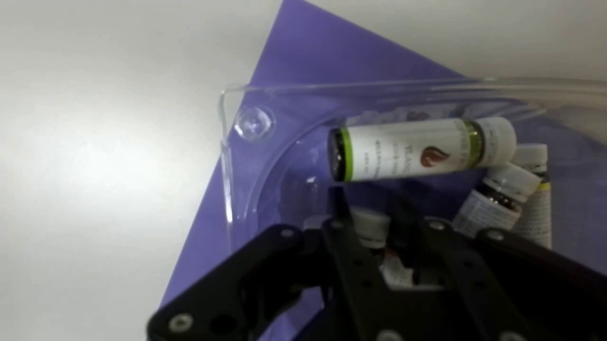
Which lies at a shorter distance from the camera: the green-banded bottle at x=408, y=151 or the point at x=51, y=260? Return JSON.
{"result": "green-banded bottle at x=408, y=151"}

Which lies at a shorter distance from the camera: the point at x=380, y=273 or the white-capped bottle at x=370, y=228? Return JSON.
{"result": "point at x=380, y=273"}

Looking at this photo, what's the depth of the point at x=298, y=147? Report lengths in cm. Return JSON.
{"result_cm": 18.2}

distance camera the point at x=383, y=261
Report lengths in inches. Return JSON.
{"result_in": 5.8}

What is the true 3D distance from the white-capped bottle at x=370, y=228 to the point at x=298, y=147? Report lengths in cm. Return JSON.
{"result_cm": 6.0}

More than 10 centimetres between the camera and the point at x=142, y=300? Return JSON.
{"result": true}

